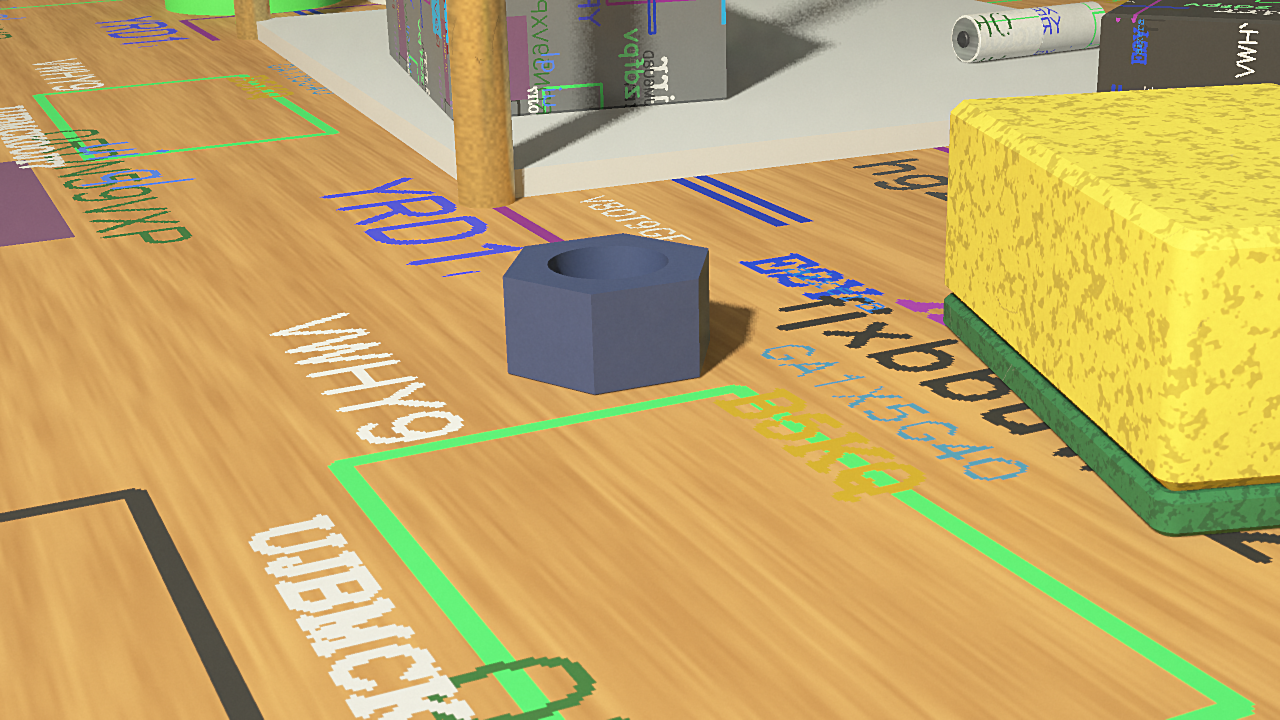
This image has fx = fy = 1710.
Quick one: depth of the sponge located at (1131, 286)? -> Close to 22.1 centimeters.
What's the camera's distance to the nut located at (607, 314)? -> The camera is 27.0 centimeters from the nut located at (607, 314).
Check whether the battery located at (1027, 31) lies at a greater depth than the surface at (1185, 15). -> yes
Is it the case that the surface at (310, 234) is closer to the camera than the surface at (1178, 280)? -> no
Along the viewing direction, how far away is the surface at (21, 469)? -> It's 25.1 centimeters away.
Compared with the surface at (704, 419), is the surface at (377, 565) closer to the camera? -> yes
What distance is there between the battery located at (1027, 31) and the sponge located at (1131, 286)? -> Just about 31.7 centimeters.
